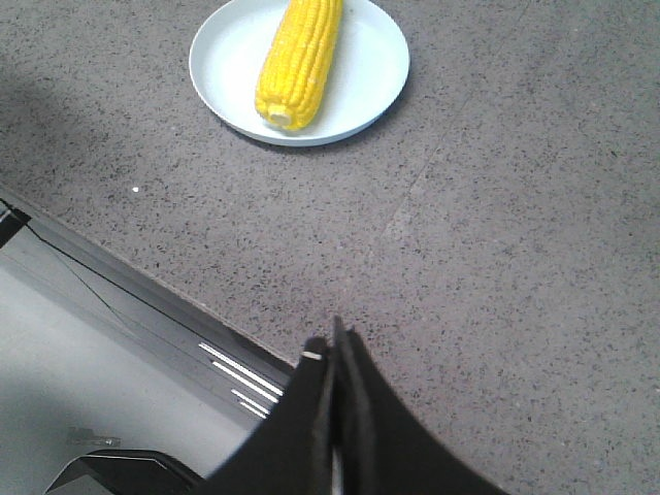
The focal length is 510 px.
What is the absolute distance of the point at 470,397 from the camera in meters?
0.313

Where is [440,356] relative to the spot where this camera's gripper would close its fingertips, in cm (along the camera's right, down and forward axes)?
(7.0, 4.5, 20.9)

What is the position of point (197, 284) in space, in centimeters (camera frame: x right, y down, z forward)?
(-8.8, 3.3, 34.6)

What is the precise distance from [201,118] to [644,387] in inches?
14.56

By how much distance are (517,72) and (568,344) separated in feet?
0.809

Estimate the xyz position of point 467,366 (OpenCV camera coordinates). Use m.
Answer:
(0.089, 0.083, 0.322)

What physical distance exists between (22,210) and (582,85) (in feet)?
1.569

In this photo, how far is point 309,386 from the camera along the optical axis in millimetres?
89

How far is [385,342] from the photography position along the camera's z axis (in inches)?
12.94

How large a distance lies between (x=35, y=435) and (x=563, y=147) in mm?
991

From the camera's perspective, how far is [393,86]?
1.397ft

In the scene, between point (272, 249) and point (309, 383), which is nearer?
point (309, 383)

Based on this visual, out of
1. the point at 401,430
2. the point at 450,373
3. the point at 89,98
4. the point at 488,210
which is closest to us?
the point at 401,430

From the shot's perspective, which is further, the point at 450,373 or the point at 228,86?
the point at 228,86

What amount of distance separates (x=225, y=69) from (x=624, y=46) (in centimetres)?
36.3

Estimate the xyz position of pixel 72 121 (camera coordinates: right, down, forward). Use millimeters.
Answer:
(-206, -93, 416)

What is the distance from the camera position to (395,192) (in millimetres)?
387

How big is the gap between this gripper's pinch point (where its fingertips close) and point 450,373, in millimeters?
224

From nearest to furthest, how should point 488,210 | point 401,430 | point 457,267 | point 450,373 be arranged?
point 401,430, point 450,373, point 457,267, point 488,210

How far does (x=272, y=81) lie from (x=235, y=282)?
0.152 metres

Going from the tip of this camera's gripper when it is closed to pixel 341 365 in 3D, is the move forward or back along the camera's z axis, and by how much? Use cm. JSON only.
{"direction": "back", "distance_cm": 2.0}

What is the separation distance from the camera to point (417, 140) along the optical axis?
412 millimetres

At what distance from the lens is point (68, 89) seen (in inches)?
17.04

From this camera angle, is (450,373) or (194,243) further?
(194,243)

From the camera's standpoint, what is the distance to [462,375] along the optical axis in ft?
1.048

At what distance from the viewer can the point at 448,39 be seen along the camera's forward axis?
47.2 centimetres

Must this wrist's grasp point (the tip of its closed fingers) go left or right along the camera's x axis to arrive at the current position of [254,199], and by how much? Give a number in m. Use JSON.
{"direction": "left", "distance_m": 0.058}
